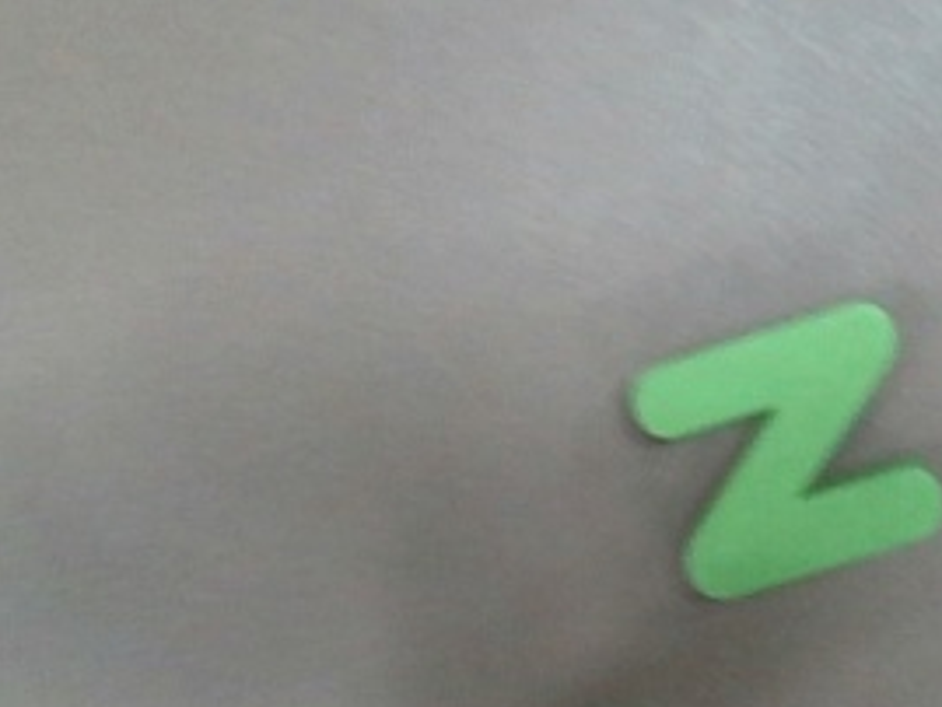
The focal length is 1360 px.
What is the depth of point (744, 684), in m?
0.171
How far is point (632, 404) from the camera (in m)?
0.159
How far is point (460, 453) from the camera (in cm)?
16.6
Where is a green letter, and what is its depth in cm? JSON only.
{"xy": [803, 376], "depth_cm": 15.8}
